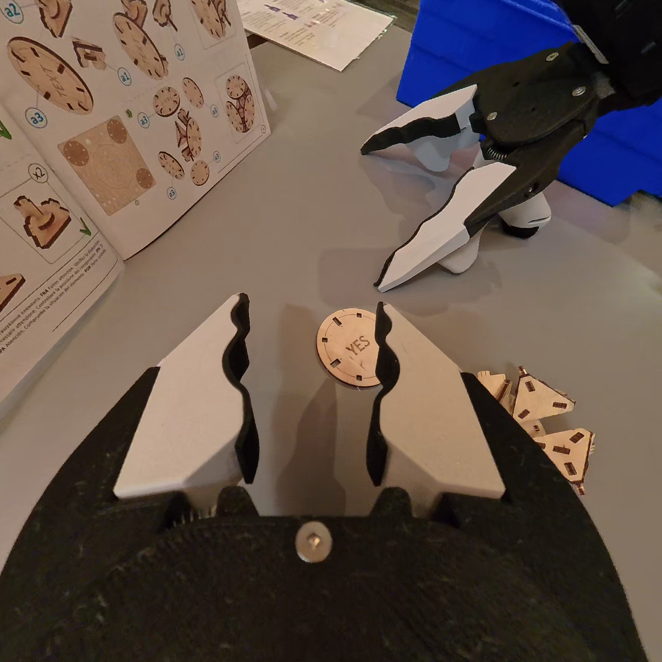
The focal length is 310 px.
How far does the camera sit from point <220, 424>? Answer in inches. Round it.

The camera sees point <220, 424> at a depth of 3 inches.

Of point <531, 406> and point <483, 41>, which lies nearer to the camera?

Between point <531, 406> and point <483, 41>, the one closer to the camera is point <531, 406>.

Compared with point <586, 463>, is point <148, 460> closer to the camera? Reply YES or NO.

YES.

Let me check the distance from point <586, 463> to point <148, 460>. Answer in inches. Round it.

From point <586, 463> to point <148, 460> it is 7 inches.

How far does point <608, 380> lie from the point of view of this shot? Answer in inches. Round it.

The distance from the camera to point <608, 380> is 9 inches.

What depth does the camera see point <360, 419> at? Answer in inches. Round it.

Relative to the camera, point <360, 419> sits at a depth of 7 inches.

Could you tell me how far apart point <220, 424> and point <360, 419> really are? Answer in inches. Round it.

Point <360, 419> lies at a distance from point <220, 424> of about 4 inches.

